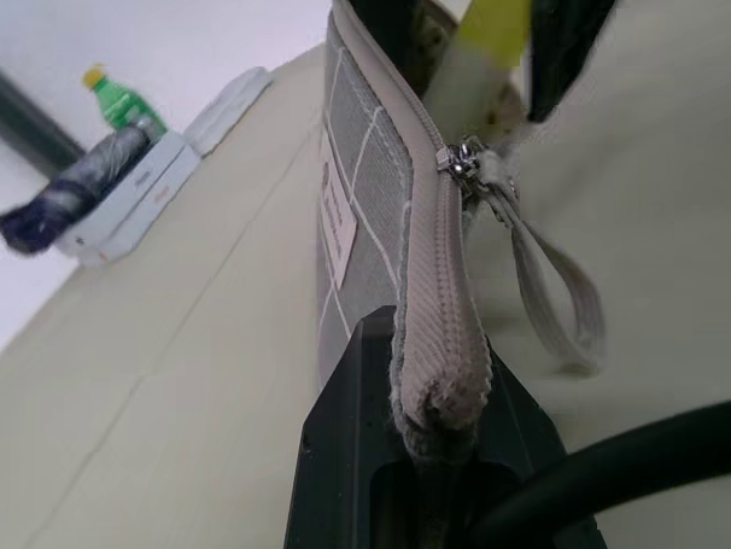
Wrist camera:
* **the surface at (x=253, y=204) z-depth:** 0.401m
* **distance from camera to the pouch near (x=367, y=218):** 0.122m
* **the surface at (x=688, y=495) depth from viewpoint:** 0.094m
* **range to the surface at (x=493, y=45):** 0.144m
* **the surface at (x=426, y=273) vs the surface at (x=129, y=362) nearer camera:** the surface at (x=426, y=273)
* **distance camera to the surface at (x=64, y=302):** 0.534m
* **the surface at (x=294, y=527) observed depth:** 0.055m
